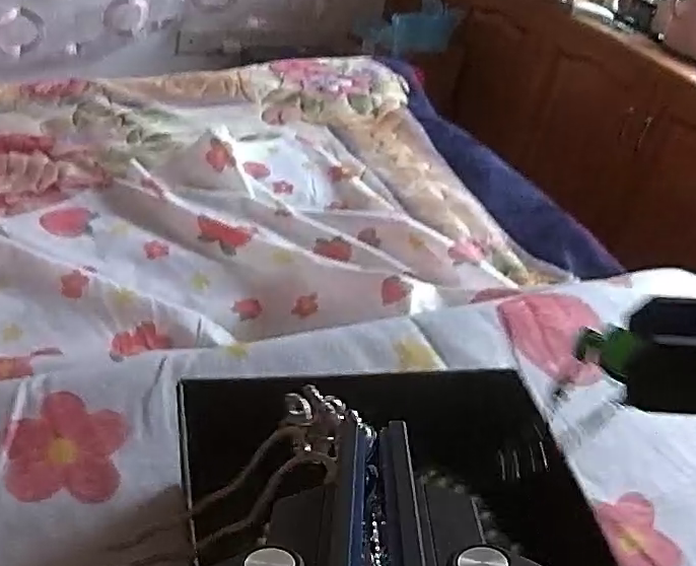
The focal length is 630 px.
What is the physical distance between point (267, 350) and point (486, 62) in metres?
1.690

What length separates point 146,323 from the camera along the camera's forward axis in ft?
2.087

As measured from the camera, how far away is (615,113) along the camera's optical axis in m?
1.426

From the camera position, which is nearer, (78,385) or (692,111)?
(78,385)

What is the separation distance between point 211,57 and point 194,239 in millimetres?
1378

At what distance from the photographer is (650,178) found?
137.3 centimetres

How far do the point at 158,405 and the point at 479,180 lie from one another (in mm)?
929

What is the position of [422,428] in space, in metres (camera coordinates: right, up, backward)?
(0.028, -0.055, -0.229)

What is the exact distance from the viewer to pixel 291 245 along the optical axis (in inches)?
31.64

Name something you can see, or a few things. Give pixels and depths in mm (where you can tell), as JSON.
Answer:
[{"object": "silver chain necklace", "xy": [308, 411]}, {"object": "black jewelry tray", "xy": [507, 427], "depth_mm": 227}, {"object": "wooden cabinet", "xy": [629, 101], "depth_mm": 1384}]

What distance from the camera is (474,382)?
227mm

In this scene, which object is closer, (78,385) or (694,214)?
(78,385)

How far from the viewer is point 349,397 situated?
21.6cm

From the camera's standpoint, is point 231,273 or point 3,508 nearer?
point 3,508

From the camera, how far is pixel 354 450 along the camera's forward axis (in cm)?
11.3

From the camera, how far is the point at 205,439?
204 millimetres

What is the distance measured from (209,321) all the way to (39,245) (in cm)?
25.4

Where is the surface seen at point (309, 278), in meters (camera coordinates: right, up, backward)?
(-0.043, 0.005, -0.708)
